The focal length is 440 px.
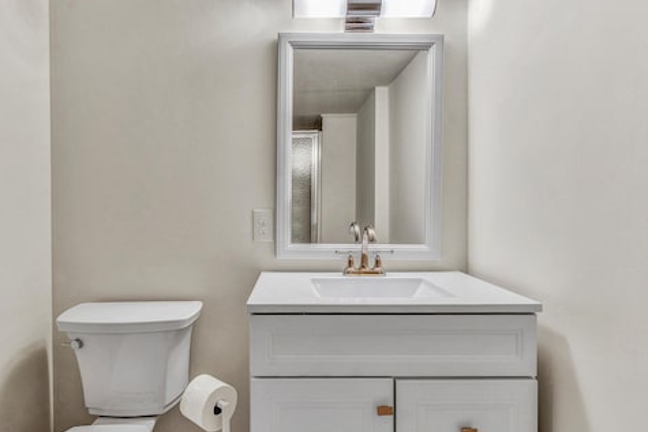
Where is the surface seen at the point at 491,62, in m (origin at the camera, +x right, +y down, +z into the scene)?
(0.58, -0.54, 1.55)

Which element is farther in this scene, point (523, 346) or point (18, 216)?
point (18, 216)

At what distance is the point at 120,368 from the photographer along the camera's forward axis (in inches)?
56.2

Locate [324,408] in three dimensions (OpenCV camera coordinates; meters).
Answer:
(0.00, 0.51, 1.16)

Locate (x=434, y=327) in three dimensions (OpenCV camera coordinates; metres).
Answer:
(0.29, 0.30, 1.18)

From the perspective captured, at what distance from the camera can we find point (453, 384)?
117 centimetres

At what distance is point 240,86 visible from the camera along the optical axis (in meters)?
1.70

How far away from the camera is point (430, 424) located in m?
1.17

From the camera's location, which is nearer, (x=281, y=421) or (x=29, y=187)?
(x=281, y=421)

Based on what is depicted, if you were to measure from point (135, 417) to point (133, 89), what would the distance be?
3.91ft

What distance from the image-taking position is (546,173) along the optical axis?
1.23 meters

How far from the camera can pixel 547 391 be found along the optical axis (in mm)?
1260

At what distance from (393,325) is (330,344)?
17cm

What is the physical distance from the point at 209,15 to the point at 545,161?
4.26 ft

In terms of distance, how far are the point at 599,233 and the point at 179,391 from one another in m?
1.38

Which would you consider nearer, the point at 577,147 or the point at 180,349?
the point at 577,147

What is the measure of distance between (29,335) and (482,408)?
1509 mm

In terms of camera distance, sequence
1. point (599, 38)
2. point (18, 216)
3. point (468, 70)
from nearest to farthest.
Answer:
point (599, 38) < point (18, 216) < point (468, 70)

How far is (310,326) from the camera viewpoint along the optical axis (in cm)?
117

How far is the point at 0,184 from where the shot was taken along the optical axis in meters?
1.36

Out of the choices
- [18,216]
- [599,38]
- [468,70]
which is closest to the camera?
[599,38]

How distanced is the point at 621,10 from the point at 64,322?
1.71 meters

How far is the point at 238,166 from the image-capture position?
1.70 metres
